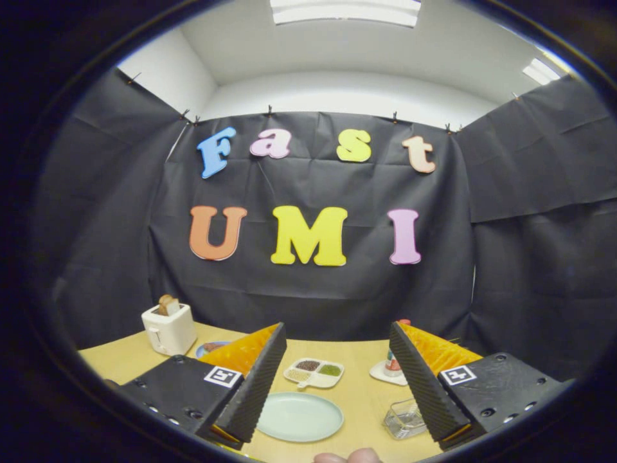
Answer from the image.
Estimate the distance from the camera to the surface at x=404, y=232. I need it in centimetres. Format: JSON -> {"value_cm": 92.8}
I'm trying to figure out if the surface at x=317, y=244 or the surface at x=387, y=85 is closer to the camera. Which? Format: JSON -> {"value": "surface at x=317, y=244"}
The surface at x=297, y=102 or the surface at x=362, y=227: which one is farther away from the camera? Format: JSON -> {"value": "surface at x=297, y=102"}
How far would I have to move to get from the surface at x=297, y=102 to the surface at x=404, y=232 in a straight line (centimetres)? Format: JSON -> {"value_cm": 117.4}
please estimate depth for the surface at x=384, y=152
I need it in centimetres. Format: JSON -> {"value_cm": 103.4}
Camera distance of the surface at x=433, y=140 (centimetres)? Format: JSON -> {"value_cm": 101.3}
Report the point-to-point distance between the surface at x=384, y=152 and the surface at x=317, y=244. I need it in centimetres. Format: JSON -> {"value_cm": 69.7}
